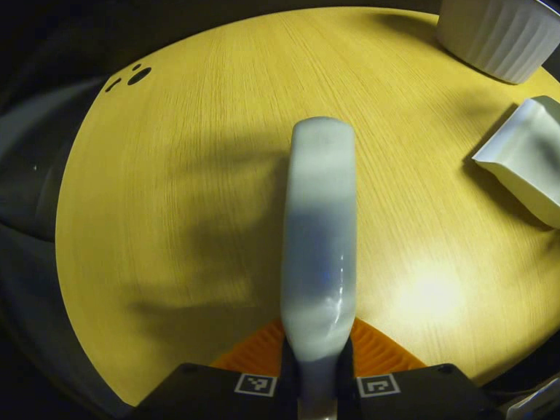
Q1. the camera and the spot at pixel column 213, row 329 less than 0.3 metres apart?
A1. yes

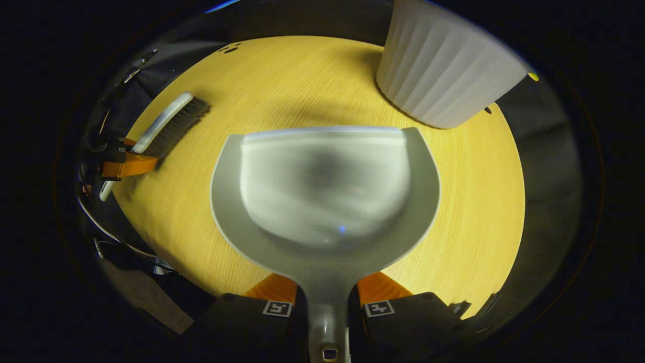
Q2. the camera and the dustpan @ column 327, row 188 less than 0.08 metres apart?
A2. no

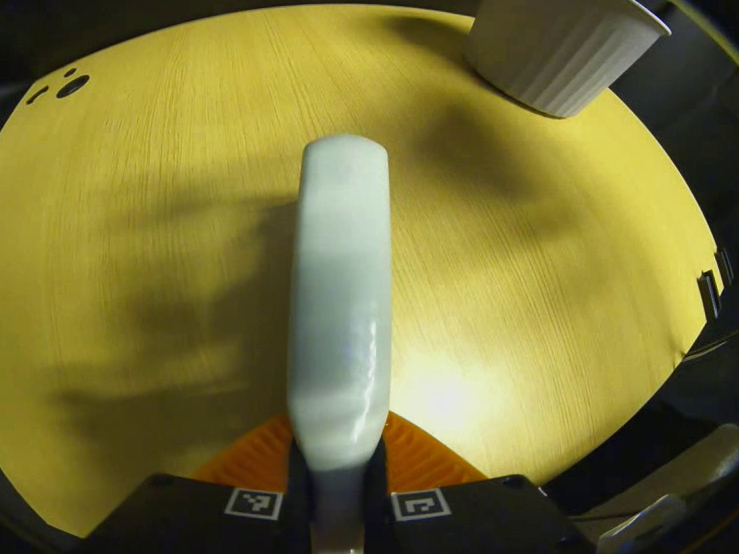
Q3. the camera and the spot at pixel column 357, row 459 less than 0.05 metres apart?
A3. no

